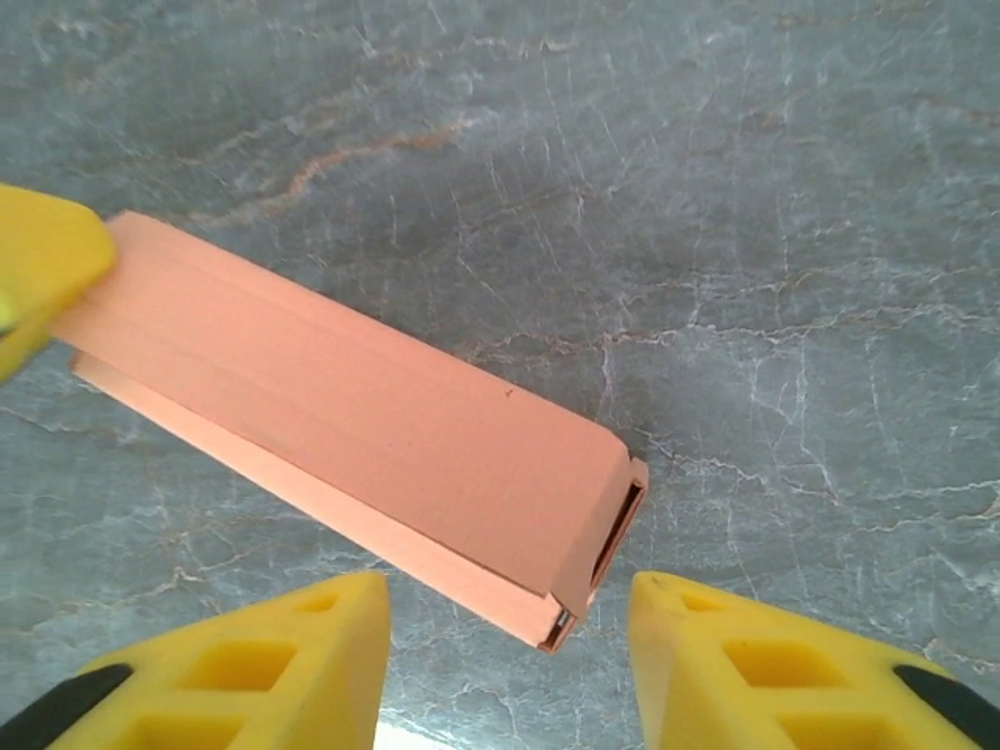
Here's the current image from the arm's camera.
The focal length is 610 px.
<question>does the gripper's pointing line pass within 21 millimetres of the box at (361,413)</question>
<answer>No.</answer>
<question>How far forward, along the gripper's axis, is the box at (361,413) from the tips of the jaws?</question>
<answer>0.043 metres ahead.</answer>
